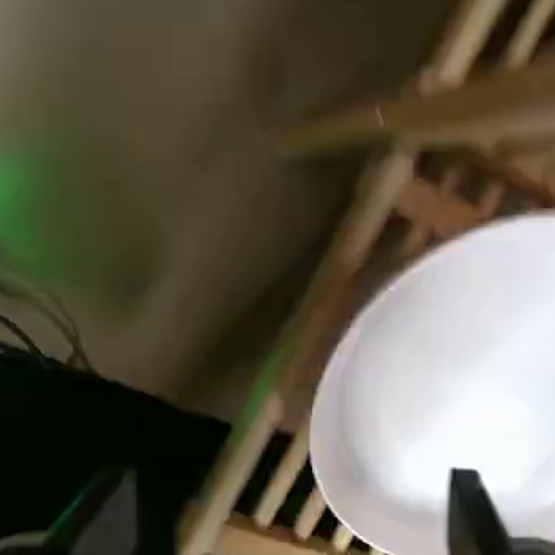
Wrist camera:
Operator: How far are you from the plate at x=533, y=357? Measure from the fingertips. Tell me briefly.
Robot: Distance is 17.8cm.
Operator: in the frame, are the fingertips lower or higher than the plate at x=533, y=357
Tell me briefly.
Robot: In the frame, the fingertips appear lower than the plate at x=533, y=357.
